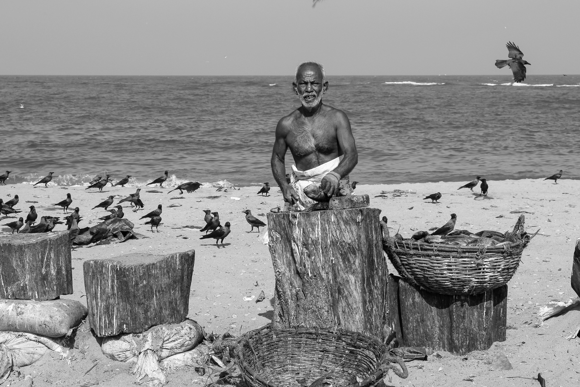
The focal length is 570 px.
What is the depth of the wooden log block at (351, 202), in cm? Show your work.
Endpoints: (328, 204), (369, 200)
True size: about 27.8 cm
Size in pixels = sqrt((369 - 328)^2 + (204 - 200)^2) = 41 px
Distance = focal length * true size / size in pixels = 570 * 27.8 / 41 = 386.5 cm
